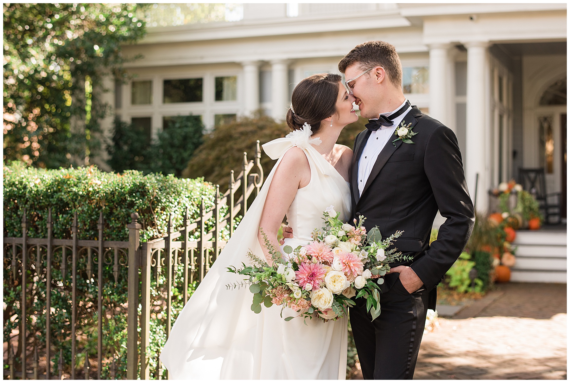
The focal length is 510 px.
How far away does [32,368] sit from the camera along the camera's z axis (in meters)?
4.49

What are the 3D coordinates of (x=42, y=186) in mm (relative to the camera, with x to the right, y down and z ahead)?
(-1890, -36, 4008)

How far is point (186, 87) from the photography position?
40.7 ft

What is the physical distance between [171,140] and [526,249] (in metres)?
7.64

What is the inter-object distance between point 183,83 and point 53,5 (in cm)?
321

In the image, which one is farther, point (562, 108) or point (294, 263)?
point (562, 108)

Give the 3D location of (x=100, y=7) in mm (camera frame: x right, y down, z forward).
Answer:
(-3925, -3904, 10930)

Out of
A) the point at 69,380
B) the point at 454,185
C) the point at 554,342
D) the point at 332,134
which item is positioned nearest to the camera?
the point at 454,185

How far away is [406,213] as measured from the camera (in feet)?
8.18

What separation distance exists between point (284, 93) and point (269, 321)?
29.3ft

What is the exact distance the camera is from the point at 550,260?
30.8 feet

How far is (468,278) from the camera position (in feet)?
27.5

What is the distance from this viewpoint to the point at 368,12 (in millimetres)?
10312

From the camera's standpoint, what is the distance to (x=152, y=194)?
3.78 m

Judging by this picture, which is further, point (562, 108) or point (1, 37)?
point (562, 108)

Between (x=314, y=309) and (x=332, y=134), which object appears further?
(x=332, y=134)

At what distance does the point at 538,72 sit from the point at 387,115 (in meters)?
12.1

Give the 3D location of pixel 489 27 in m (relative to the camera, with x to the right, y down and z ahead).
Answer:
(3.69, -2.97, 9.31)

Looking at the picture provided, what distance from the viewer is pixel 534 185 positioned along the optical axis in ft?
41.3

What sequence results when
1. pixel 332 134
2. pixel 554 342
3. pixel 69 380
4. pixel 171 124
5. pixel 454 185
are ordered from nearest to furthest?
pixel 454 185, pixel 332 134, pixel 69 380, pixel 554 342, pixel 171 124

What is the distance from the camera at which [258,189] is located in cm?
435

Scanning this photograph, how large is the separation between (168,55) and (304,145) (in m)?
10.0

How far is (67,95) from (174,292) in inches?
360
